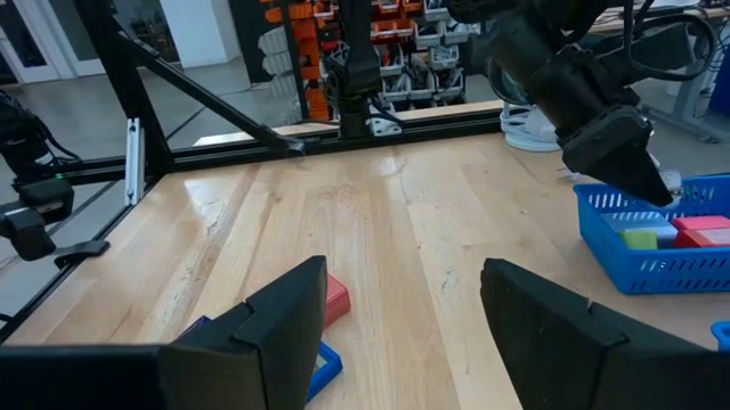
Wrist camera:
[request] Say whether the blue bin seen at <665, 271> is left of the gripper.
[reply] no
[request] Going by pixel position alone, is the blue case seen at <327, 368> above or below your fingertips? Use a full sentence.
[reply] The blue case seen at <327, 368> appears below the fingertips in the shot.
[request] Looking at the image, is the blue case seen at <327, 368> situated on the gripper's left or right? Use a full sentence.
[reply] Aligning the TCP with the blue case seen at <327, 368> requires a shift to the left.
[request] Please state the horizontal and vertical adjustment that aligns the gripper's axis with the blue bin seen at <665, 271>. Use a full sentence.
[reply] The alignment correction needed for the blue bin seen at <665, 271> in the gripper frame is 23 centimetres right and 10 centimetres down.
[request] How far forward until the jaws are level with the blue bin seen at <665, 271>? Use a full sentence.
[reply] The axial distance from the jaws to the blue bin seen at <665, 271> is 16 centimetres.
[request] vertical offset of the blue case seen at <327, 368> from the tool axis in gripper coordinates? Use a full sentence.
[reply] The up/down move of the end effector in its own frame that lines it up with the blue case seen at <327, 368> is 16 centimetres down.
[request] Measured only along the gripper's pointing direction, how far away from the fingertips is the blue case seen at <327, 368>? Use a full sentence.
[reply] In the gripper's forward direction, the gap from the tips to the blue case seen at <327, 368> measures 12 centimetres.
